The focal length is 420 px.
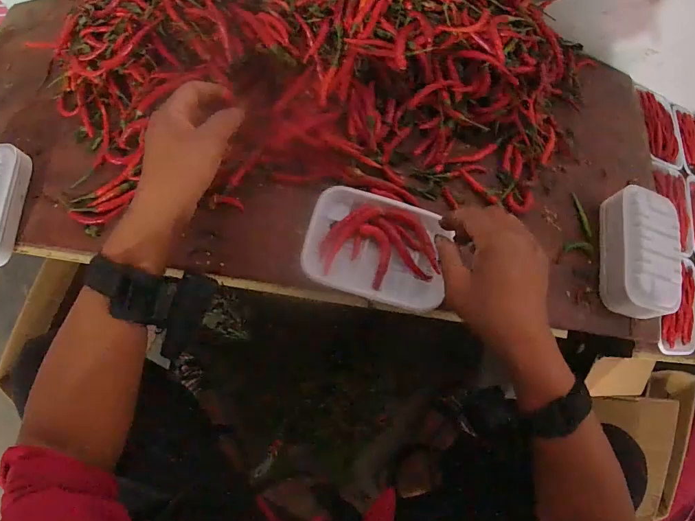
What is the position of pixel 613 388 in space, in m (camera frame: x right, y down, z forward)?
(0.407, 0.181, 0.523)

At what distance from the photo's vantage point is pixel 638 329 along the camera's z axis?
1.380ft

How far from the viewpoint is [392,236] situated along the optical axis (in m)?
0.391

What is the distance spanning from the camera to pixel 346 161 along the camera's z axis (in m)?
0.399

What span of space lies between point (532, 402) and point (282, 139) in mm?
320

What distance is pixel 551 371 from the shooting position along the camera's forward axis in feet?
0.882

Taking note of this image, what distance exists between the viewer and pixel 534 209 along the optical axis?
0.423 meters

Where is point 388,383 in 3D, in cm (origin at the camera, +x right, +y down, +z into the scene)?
(7.2, 20.8, 69.5)

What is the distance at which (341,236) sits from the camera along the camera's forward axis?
387 millimetres

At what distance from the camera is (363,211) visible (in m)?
0.394

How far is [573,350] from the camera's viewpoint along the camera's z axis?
482 millimetres

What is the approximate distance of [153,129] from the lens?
27.4 centimetres

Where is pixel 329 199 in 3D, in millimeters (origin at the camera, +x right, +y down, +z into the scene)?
(-16, -57, 390)
